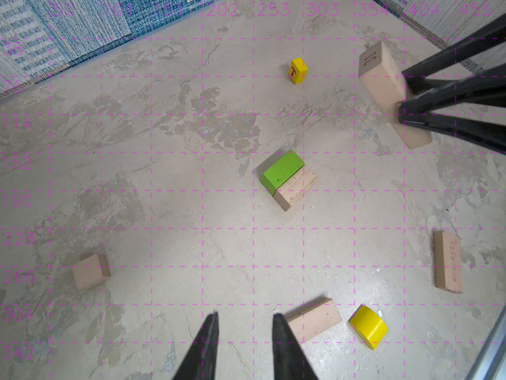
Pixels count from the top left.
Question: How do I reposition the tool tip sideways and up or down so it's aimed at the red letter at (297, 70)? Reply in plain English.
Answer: In the wrist camera view, aligning the jaws with the red letter at (297, 70) takes a move of 10.0 cm right and 8.5 cm up.

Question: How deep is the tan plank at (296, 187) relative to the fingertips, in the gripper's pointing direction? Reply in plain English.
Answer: For the fingertips to be even with the tan plank at (296, 187), the arm must advance 20.4 cm.

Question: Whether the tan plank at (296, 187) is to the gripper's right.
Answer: yes

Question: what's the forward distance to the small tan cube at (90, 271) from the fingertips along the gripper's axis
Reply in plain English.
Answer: Only counting the approach direction, the small tan cube at (90, 271) is forward of the fingertip plane by 12.4 cm.

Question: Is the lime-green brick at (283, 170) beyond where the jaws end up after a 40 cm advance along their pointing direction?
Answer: no

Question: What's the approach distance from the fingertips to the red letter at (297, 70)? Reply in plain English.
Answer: For the fingertips to be even with the red letter at (297, 70), the arm must advance 36.7 cm.

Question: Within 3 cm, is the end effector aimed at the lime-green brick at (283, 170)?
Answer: no

